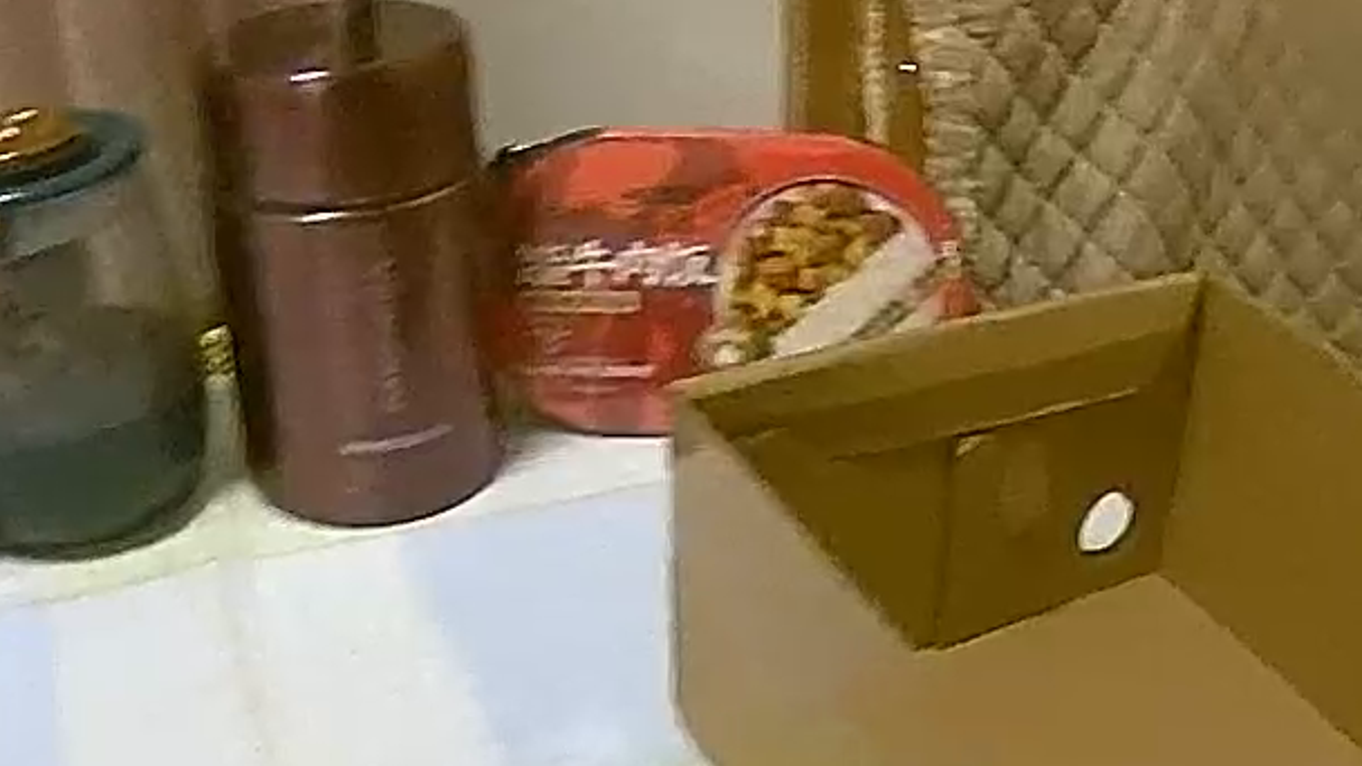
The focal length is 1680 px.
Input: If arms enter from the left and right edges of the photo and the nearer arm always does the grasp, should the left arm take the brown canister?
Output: yes
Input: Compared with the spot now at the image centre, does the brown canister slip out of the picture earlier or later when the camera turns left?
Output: later
